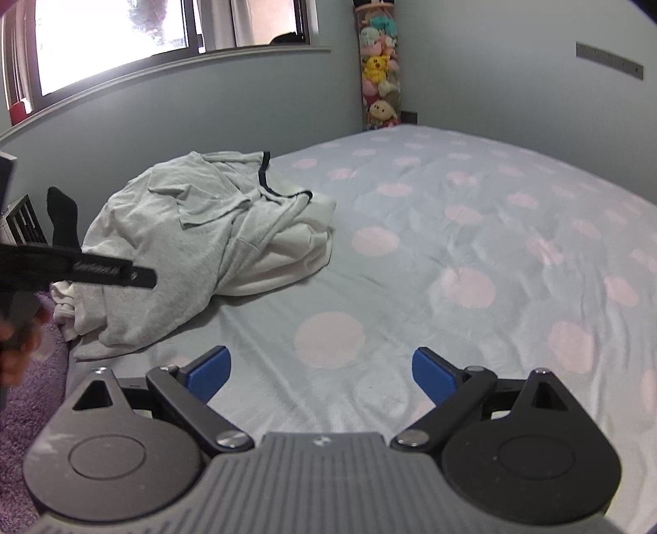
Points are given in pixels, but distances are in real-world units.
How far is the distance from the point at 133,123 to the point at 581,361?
5.207 ft

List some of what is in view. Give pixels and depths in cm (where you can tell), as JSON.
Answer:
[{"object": "bed", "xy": [472, 254], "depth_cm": 38.4}, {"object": "window", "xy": [123, 37]}]

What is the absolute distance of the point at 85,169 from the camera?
98.3 cm

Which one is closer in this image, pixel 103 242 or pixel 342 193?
pixel 103 242

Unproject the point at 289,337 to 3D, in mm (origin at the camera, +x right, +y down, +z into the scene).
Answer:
(-35, 61, 305)

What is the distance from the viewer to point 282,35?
140.5cm

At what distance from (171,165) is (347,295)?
37.3 centimetres

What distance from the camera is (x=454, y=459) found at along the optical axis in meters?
0.048

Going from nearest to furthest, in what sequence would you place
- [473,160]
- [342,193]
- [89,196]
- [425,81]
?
[342,193] → [473,160] → [89,196] → [425,81]

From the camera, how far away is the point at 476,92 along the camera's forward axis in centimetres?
138.2

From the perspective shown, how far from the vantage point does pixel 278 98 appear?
1.490 meters

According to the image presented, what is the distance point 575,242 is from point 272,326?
487 millimetres

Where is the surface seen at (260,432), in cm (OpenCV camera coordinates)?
(-5.1, 12.5, 22.4)

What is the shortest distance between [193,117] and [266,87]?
0.440m

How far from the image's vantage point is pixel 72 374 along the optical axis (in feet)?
0.890

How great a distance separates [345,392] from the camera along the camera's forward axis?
0.250 metres

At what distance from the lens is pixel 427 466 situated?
0.155 feet

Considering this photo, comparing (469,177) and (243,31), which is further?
(243,31)
